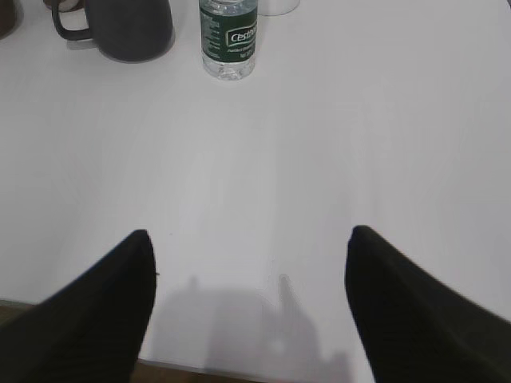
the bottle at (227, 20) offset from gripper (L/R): Left by 1.8 centimetres
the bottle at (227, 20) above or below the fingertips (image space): Above
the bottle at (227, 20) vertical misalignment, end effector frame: Up by 5.5 centimetres
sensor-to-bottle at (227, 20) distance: 36.1 centimetres
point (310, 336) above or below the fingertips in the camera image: Below
